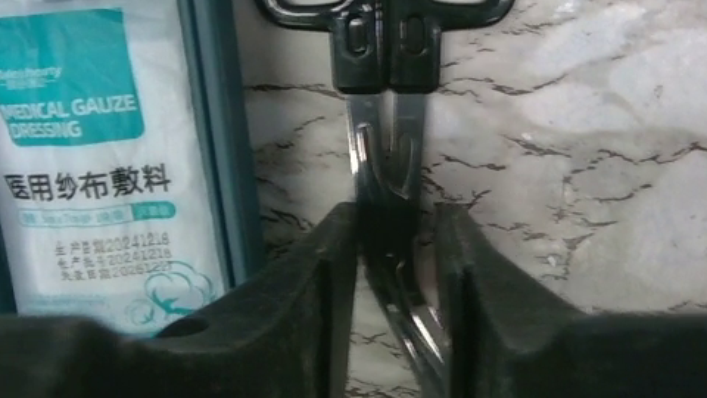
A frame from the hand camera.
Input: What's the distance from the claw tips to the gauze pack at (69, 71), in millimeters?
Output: ~86 mm
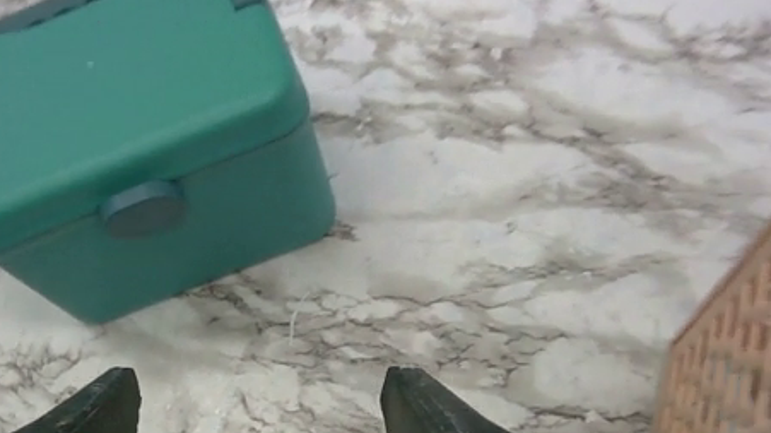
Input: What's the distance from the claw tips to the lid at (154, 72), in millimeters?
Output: ~264 mm
